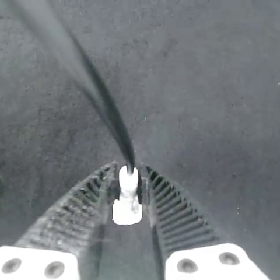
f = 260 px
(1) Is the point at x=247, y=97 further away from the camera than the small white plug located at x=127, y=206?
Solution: yes
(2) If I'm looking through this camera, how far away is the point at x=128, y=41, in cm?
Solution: 22 centimetres
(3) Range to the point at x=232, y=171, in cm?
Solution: 20 centimetres
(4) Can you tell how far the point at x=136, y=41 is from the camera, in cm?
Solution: 22 centimetres
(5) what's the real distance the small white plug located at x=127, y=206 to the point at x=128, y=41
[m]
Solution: 0.14 metres
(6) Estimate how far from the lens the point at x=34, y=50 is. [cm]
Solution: 22 centimetres
